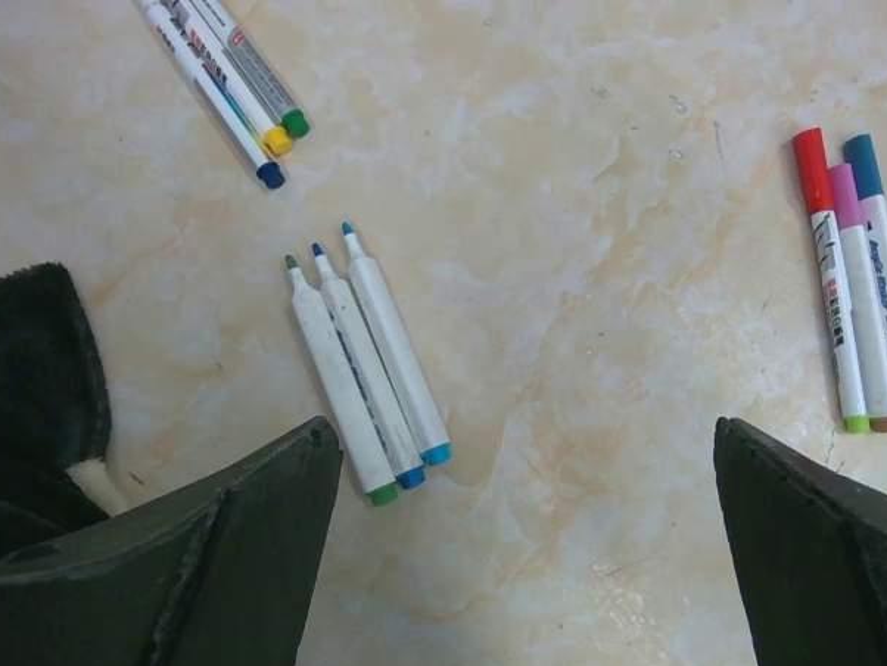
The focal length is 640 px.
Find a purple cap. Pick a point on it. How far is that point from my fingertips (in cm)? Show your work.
Where the fingertips would meet: pixel (526, 436), depth ≈ 14.9 cm
Purple cap: pixel (843, 173), depth ≈ 28.9 cm
Ahead = object depth − fingertip depth = 28.9 − 14.9 = 14.0 cm
Right of the fingertips ≈ 14.5 cm
Down from the fingertips ≈ -10.2 cm
Distance = √(ahead² + right² + down²) = √(14.0² + 14.5² + (-10.2)²) = 22.6 cm
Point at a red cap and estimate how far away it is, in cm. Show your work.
Position in the image: (808, 140)
Opposite edges: (806, 131), (820, 209)
Size in pixels = √((820 − 806)² + (209 − 131)²) = 79 px
Real size ≈ 3.7 cm
Depth = focal length × real size / size in pixels = 640 × 3.7 / 79 = 30.0 cm
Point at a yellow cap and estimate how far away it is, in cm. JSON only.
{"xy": [279, 140], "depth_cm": 27.7}
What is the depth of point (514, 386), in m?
0.274
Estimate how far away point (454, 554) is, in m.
0.262
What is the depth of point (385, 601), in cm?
25.7
